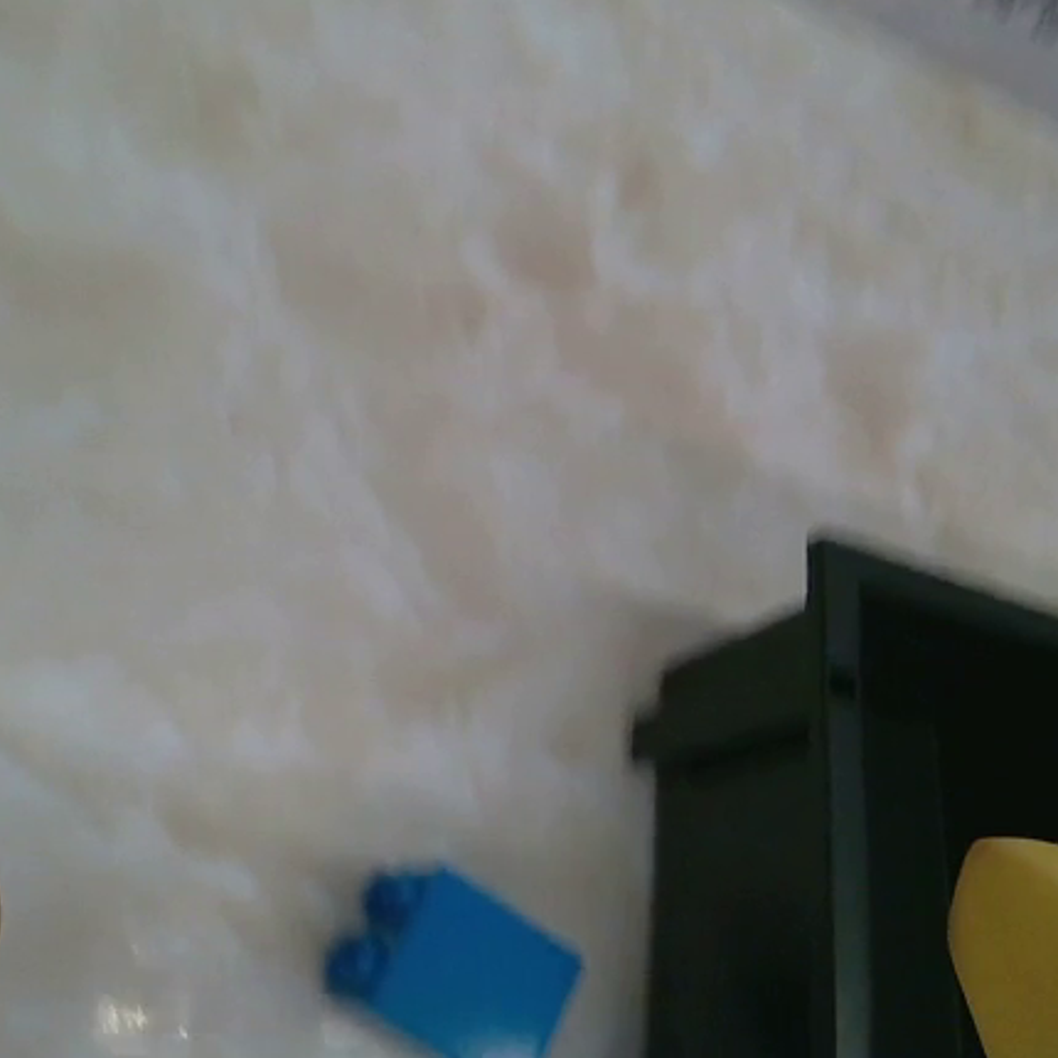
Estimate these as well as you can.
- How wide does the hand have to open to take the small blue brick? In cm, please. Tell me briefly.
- 3.2 cm or so.
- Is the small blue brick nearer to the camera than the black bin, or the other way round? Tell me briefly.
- The closer one is the small blue brick.
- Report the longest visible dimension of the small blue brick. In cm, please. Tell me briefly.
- Approximately 4.7 cm.
